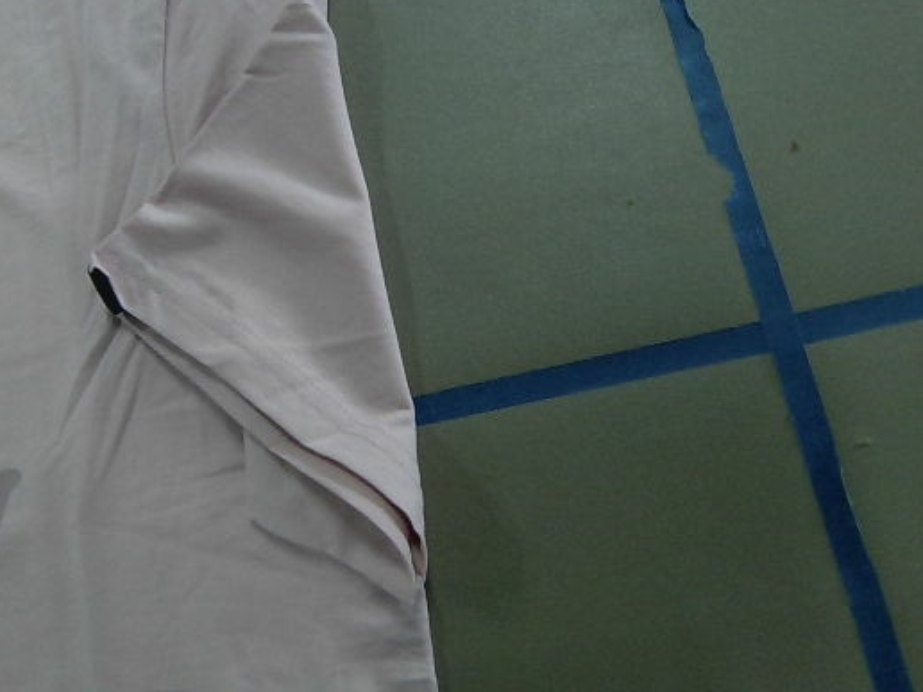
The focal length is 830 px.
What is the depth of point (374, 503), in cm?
25.8
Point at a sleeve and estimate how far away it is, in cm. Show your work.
Pixel: (247, 276)
Opposite edges: (100, 291), (374, 236)
Size in pixels = √((374 - 100)² + (291 - 236)²) = 279 px
True size ≈ 10.0 cm
Depth = focal length · true size / size in pixels = 830 · 10.0 / 279 = 29.7 cm
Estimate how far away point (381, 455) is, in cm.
26.6
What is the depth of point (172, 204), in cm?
30.6
